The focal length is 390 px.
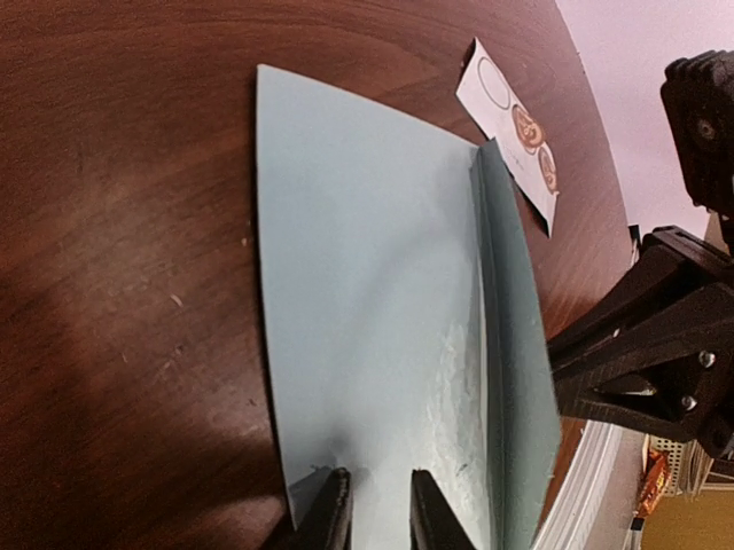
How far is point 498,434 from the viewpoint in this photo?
0.497 feet

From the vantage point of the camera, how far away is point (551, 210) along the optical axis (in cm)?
22.7

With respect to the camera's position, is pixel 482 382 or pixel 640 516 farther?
pixel 640 516

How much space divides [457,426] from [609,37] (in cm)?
62.9

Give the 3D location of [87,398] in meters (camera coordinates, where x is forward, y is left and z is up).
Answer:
(0.057, 0.055, -0.021)

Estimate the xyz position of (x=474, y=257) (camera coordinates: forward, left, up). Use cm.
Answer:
(14.9, -3.8, 1.2)

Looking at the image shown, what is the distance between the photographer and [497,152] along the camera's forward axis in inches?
6.12

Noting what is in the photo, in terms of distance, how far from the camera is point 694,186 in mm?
106

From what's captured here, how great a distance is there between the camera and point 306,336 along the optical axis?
0.306ft

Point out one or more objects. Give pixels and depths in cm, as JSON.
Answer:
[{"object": "small white sticker strip", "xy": [513, 120], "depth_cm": 19.8}]

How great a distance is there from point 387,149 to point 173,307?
3.18 inches

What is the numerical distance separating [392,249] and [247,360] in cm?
5.4

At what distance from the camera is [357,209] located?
0.107 m

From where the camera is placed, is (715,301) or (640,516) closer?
(715,301)

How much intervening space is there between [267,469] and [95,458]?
0.041 metres

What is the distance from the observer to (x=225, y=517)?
74 millimetres

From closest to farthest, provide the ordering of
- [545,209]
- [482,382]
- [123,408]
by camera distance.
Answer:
1. [123,408]
2. [482,382]
3. [545,209]

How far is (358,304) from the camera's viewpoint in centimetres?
10.5
